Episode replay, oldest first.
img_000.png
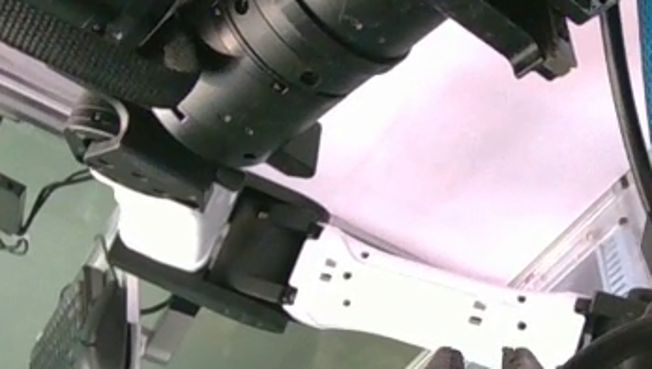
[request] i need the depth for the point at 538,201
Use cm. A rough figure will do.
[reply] 81 cm
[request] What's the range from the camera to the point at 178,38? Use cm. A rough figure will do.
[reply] 27 cm
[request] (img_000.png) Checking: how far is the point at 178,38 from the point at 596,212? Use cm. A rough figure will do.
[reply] 62 cm
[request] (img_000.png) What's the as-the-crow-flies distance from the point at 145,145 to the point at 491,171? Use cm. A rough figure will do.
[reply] 54 cm
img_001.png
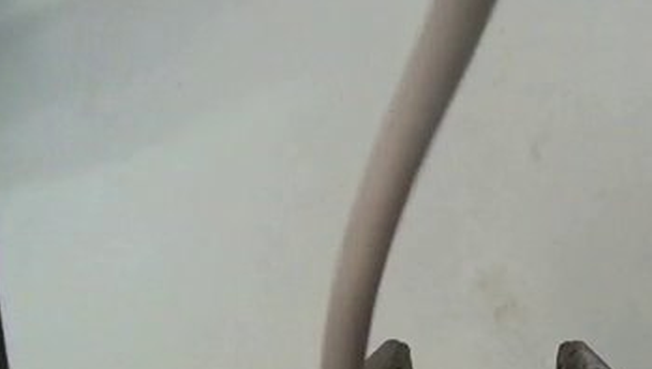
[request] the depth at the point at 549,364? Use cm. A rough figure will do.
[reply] 26 cm
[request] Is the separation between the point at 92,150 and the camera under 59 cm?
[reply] yes
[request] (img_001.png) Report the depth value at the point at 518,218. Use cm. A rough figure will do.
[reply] 29 cm
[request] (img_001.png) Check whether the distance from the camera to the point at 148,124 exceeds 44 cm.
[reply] no
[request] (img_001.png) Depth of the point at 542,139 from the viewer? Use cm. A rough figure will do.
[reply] 30 cm
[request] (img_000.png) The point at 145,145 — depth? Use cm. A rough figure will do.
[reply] 31 cm
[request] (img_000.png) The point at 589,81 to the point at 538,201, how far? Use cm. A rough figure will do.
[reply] 14 cm
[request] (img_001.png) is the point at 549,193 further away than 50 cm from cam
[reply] no
